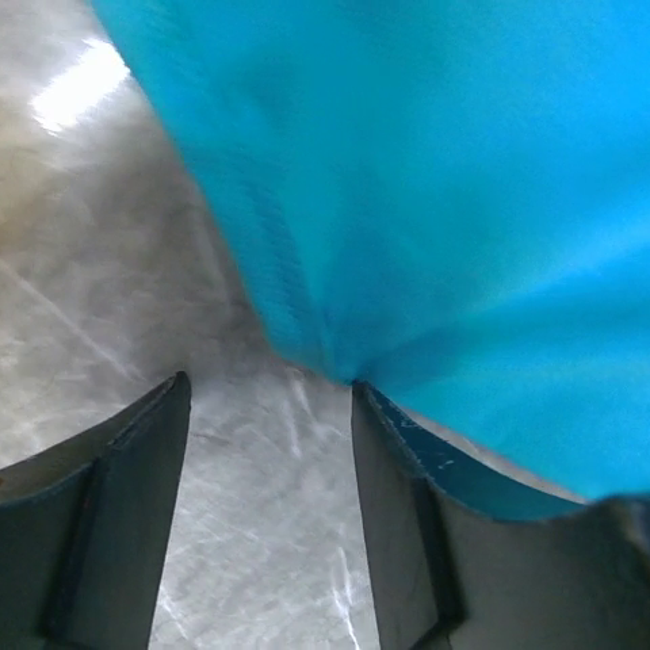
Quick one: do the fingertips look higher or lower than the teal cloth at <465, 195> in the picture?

lower

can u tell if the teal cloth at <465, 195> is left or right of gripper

right

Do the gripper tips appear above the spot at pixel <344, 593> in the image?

yes

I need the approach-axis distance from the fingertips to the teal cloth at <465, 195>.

approximately 28 mm

